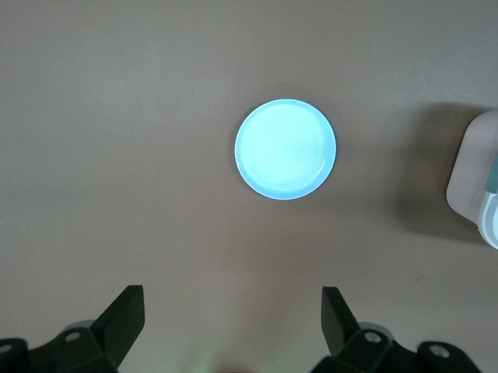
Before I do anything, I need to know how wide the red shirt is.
can't see any red shirt
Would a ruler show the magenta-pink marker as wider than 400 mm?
not visible
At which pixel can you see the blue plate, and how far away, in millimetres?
(285,149), 567 mm
